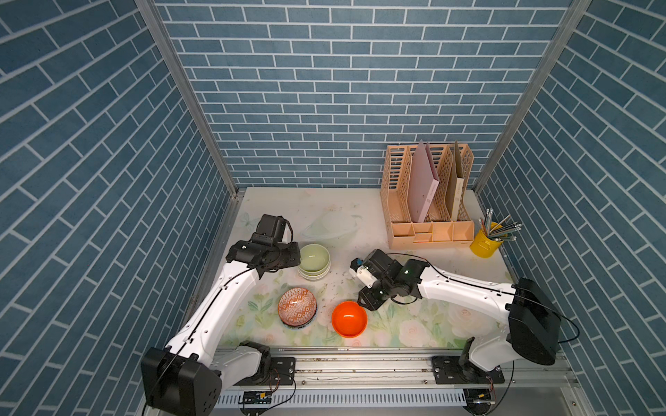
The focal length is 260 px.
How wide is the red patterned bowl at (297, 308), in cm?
12.5
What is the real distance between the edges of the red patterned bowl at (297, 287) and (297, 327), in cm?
12.0
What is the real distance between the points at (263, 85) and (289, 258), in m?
0.611
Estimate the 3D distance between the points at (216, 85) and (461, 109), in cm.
88.7
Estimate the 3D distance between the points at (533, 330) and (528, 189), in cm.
67.5
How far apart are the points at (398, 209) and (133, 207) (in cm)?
93.9
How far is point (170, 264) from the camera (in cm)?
82.1
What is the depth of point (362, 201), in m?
1.188
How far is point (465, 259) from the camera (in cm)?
101.3
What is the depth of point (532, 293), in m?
0.450
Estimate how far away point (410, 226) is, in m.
0.999
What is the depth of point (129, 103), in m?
0.670
